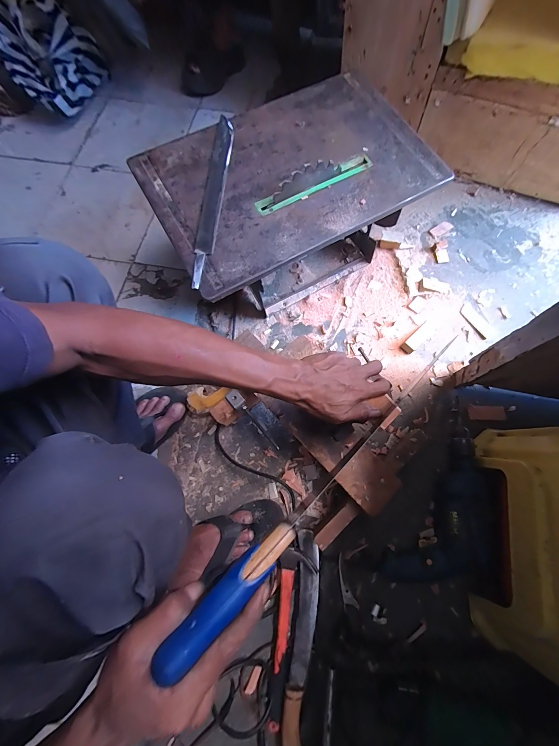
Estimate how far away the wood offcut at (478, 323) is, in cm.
69.1
